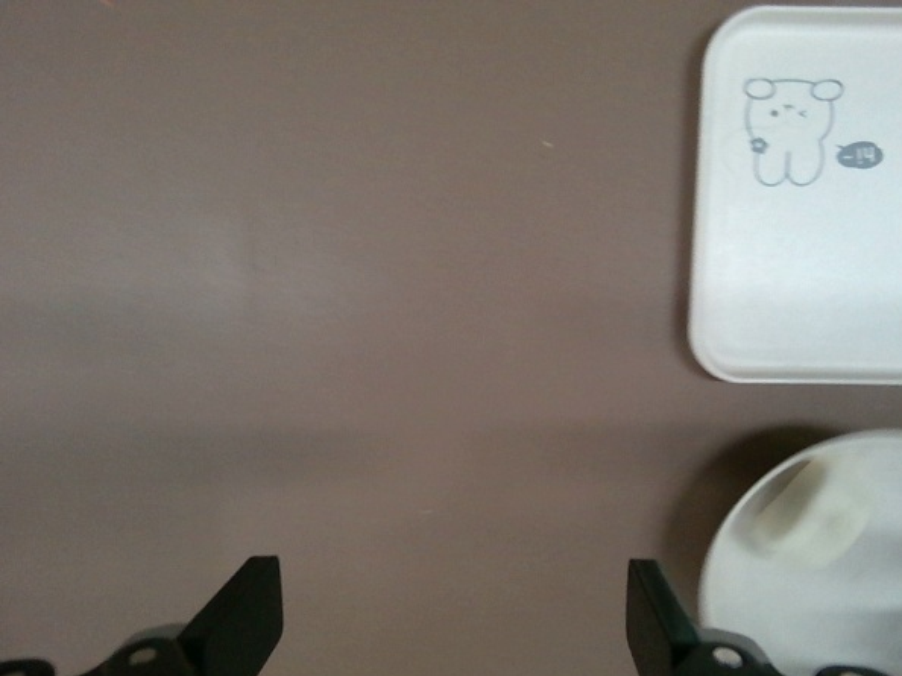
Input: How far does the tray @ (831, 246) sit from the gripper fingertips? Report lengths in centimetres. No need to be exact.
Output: 32 centimetres
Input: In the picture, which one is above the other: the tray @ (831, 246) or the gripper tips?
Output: the tray @ (831, 246)
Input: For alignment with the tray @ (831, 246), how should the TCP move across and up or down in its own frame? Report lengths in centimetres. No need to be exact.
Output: 22 centimetres to the right; 12 centimetres up
